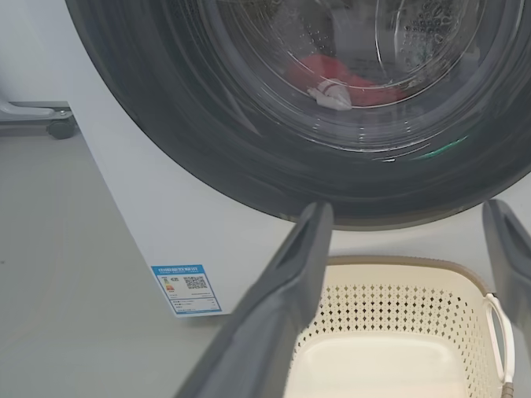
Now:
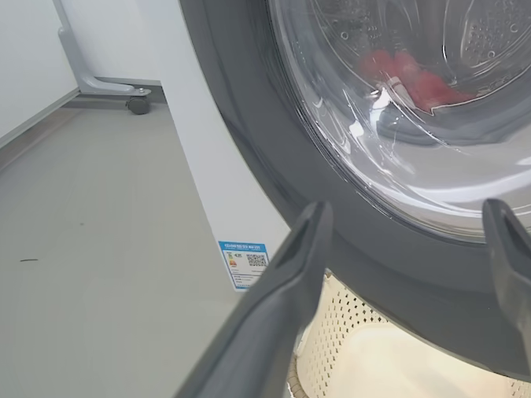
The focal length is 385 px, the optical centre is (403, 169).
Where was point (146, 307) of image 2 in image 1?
[78, 344]
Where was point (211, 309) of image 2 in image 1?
[150, 339]
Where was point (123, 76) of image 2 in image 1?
[39, 99]
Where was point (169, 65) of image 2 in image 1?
[71, 84]
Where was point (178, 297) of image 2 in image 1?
[114, 330]
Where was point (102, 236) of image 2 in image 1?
[25, 273]
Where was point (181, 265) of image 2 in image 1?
[115, 296]
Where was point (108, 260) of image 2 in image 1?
[32, 299]
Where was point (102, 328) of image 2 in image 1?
[30, 373]
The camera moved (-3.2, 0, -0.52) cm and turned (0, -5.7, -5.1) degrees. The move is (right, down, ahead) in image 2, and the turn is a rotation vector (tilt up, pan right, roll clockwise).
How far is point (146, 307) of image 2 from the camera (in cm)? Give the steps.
Match in image 1: (78, 344)
Lens distortion: too large to triangulate
Depth by eye ≈ 50.7 cm
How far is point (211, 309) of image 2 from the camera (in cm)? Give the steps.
Match in image 1: (150, 339)
Lens distortion: too large to triangulate
Depth by eye ≈ 52.7 cm
